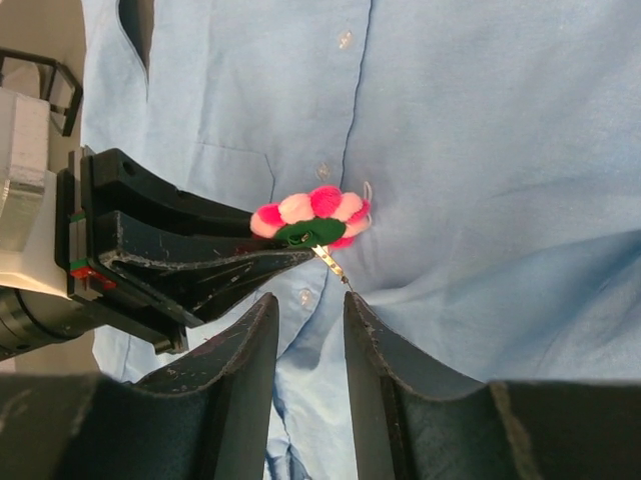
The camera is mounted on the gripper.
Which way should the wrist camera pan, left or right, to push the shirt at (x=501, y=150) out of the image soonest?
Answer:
left
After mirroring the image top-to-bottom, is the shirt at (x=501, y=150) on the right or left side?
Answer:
right
